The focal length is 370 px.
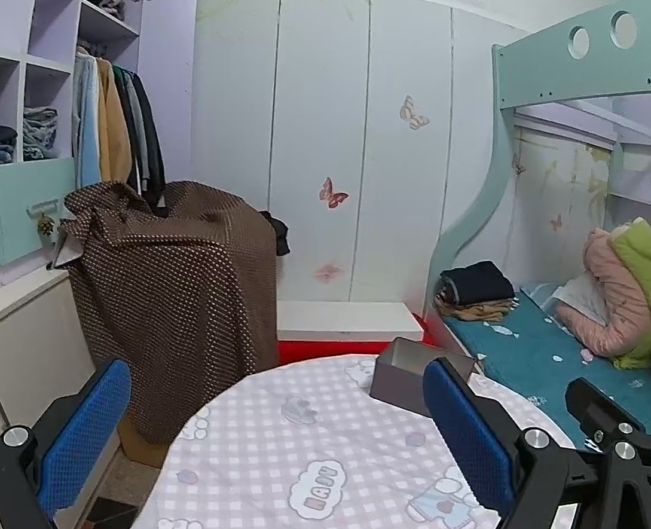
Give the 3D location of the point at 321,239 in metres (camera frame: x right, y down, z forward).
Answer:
(-0.018, -0.110, 1.644)

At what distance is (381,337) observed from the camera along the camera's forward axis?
57.17 inches

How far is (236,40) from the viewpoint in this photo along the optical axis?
1.341 meters

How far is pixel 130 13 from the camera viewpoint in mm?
1152

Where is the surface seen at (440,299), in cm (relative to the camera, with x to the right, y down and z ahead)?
(52.5, 16.0, 161.2)

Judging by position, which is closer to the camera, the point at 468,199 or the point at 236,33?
the point at 236,33

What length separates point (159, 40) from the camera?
48.40 inches

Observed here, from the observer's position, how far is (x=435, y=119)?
1.518m

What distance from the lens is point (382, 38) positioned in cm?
139.4

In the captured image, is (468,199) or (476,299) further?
(468,199)

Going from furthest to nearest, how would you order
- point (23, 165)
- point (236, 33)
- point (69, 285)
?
point (236, 33), point (69, 285), point (23, 165)

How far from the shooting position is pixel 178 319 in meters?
0.870

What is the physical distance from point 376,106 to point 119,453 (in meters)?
1.757

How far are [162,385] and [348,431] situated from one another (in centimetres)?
67.9

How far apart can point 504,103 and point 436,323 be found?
1068 millimetres

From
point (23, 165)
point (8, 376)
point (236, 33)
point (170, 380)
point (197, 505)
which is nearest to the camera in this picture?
point (197, 505)

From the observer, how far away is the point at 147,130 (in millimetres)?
1217

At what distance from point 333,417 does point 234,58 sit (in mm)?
1459

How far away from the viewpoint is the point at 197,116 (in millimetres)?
1422

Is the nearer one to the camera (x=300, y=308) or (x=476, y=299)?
(x=476, y=299)

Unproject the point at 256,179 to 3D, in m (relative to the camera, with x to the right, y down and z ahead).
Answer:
(-0.295, -0.370, 1.536)

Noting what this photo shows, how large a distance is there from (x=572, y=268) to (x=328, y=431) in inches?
76.82

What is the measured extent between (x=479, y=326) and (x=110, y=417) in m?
1.535
